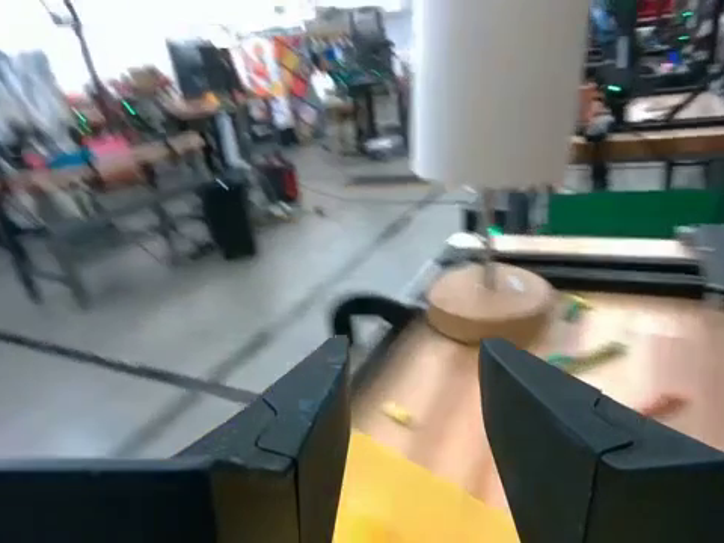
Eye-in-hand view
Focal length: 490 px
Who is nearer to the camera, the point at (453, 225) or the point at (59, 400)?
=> The point at (59, 400)
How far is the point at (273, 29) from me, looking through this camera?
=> Approximately 17.4 feet
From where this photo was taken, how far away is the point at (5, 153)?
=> Approximately 9.7 feet
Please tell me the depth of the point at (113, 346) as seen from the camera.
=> Approximately 8.5 feet
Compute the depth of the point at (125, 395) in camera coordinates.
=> Approximately 6.9 feet
